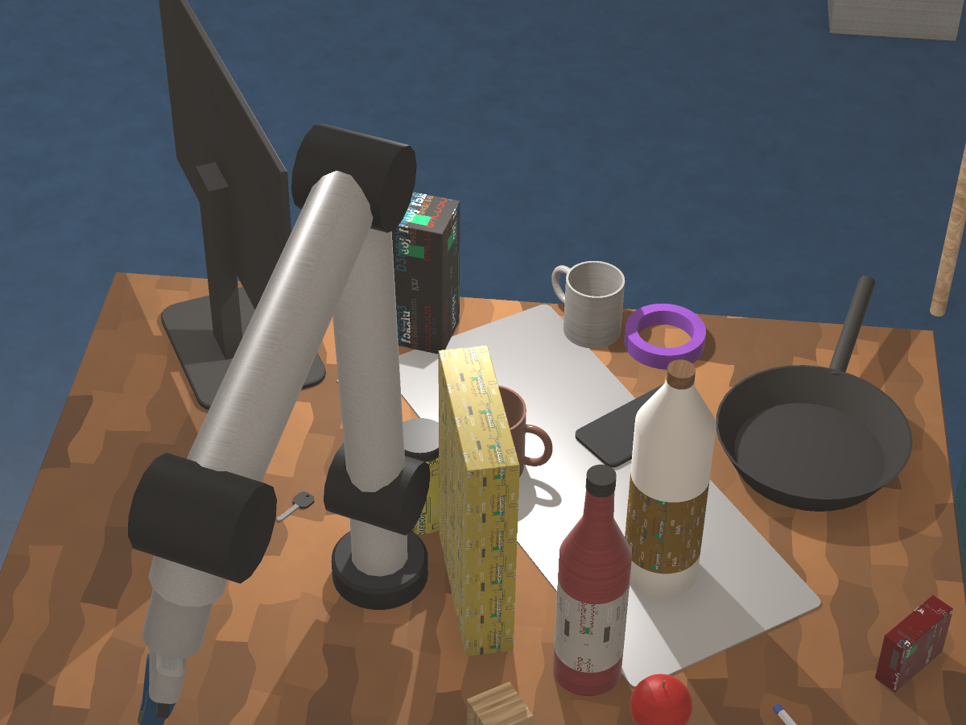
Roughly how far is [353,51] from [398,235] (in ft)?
6.256

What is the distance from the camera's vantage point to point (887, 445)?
239.1cm

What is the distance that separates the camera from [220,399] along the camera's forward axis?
1.622 metres

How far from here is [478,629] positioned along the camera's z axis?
211.7cm

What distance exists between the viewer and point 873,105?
410.0cm

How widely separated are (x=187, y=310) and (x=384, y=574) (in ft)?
1.874

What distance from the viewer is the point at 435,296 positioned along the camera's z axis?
2.460 m

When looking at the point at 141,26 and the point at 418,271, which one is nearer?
the point at 418,271

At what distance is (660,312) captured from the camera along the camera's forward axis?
256.5cm

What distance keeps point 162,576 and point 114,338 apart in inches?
39.75

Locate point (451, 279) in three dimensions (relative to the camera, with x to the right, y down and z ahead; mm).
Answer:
(-41, -106, 2483)

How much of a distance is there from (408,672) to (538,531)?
0.260m

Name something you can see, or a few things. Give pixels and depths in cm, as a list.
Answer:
- box (477, 499): 198.3 cm

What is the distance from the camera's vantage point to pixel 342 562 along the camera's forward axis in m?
2.201

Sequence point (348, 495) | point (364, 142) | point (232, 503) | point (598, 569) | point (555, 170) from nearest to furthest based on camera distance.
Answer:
1. point (232, 503)
2. point (364, 142)
3. point (598, 569)
4. point (348, 495)
5. point (555, 170)

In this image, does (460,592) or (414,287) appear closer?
(460,592)

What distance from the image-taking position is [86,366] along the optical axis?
2.501m

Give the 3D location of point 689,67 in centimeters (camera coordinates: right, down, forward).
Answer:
(45.1, -64.4, 420.5)
